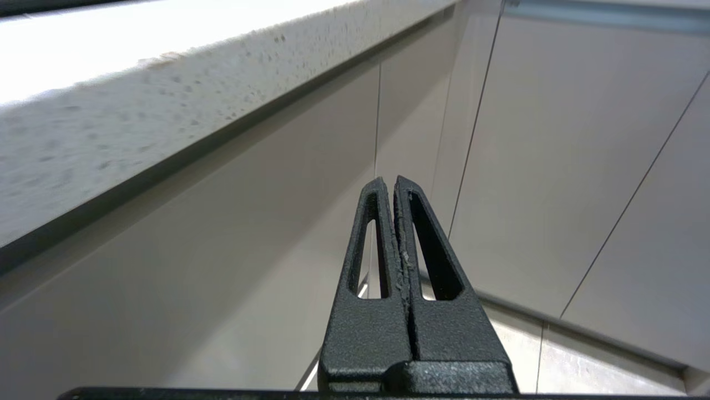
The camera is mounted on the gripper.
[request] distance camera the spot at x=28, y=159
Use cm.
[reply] About 10.3 centimetres.
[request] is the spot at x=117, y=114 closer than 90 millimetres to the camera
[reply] No.
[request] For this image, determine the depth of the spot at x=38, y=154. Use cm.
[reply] About 10.5 centimetres.
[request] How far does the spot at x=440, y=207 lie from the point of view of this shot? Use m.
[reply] About 0.920 metres.
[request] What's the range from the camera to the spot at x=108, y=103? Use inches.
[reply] About 4.7 inches.
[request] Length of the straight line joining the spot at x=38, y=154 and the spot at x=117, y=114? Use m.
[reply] About 0.027 metres.
